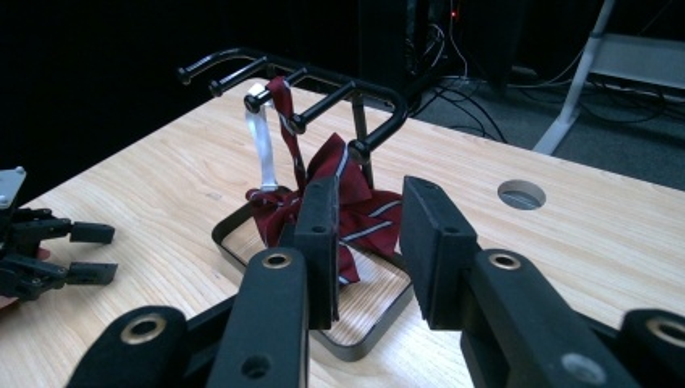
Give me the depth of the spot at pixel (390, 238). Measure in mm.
Approx. 300 mm
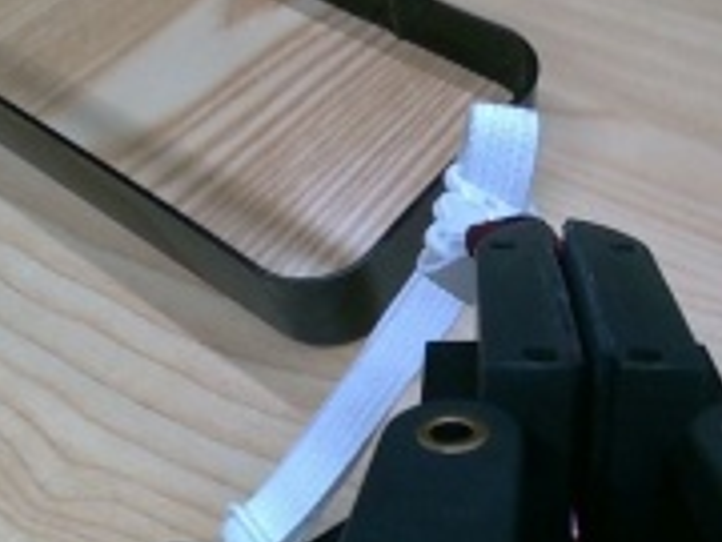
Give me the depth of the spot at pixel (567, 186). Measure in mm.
Approx. 239 mm
